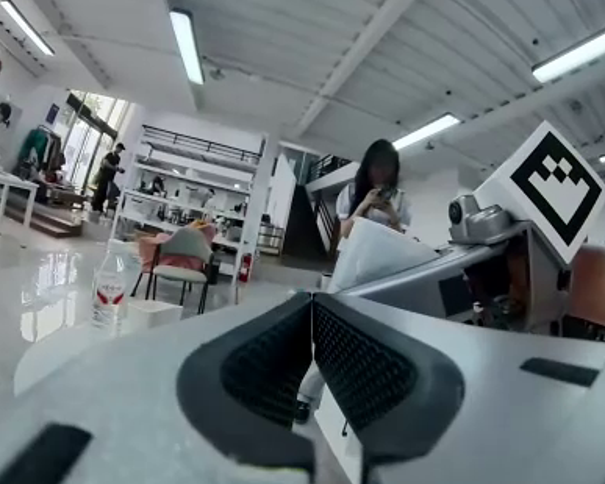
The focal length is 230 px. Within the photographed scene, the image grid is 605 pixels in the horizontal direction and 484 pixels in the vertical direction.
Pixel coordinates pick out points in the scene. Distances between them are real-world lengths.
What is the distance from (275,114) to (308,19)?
2.184 meters

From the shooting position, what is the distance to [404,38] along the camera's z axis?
1.544 m

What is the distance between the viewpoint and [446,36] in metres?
1.382

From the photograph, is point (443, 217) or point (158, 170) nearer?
point (158, 170)

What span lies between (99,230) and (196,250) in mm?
2775

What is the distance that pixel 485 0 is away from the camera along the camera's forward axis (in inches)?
35.13

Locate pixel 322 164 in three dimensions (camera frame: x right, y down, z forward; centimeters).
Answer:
(50.2, -188.6, 555.5)

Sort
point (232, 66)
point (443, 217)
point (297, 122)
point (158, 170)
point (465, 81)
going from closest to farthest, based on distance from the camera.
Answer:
1. point (465, 81)
2. point (232, 66)
3. point (158, 170)
4. point (297, 122)
5. point (443, 217)

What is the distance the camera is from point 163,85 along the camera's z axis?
119.52 inches

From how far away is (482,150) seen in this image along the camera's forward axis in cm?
337.7

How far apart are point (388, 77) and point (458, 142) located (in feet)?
6.795

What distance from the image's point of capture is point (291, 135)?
13.382ft

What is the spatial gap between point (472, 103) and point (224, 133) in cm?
518.6

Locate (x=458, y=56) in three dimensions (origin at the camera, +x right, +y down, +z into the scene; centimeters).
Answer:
(158.1, -173.2, 157.6)

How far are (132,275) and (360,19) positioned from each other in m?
3.759

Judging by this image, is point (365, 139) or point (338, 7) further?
point (365, 139)

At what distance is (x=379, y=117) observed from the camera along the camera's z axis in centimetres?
308.6

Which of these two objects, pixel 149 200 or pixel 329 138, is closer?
pixel 149 200

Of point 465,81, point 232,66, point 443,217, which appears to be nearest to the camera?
point 465,81

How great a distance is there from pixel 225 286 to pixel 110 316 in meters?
3.137

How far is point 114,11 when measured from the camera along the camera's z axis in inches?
55.65

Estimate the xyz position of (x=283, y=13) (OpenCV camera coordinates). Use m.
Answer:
(-0.193, -2.059, 1.500)

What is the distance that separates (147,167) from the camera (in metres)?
3.105
